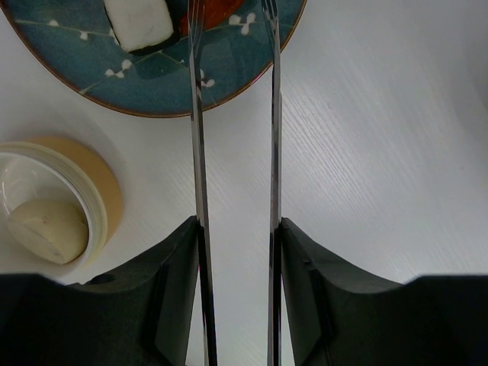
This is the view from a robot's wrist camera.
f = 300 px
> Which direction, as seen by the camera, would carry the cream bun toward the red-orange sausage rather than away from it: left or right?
right
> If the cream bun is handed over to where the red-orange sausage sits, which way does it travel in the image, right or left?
right
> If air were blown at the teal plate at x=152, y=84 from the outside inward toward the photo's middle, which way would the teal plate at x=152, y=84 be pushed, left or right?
right
